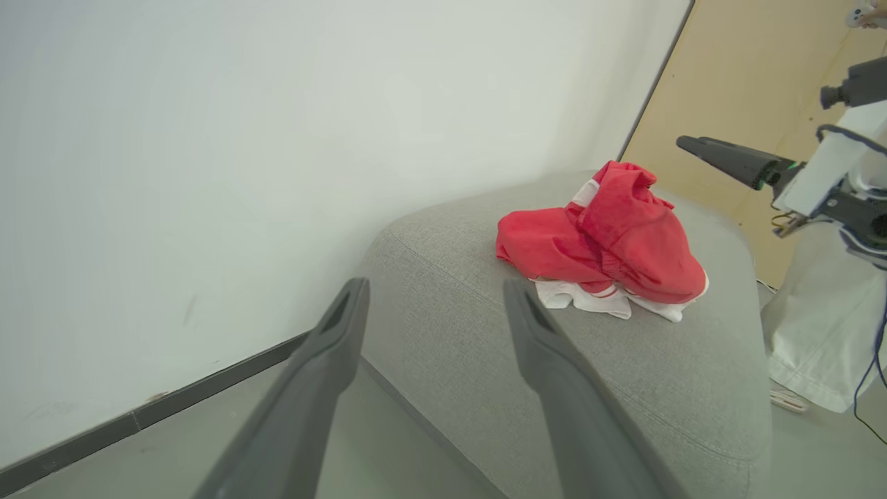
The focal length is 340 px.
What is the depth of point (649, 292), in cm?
33.7
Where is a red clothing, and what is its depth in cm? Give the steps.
Pixel: (614, 240)
Edge pixels: (596, 291), (615, 162)
Size in pixels = √((615 − 596)² + (291 − 162)²) = 130 px
Physical size ≈ 13.8 cm
Distance from the camera = focal length × physical size / size in pixels = 340 × 13.8 / 130 = 36.1 cm
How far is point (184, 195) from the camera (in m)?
0.370
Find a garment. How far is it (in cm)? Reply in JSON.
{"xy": [805, 330], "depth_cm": 70.0}
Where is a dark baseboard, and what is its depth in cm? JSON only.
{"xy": [127, 425], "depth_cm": 44.8}
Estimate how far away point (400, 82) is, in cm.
50.3
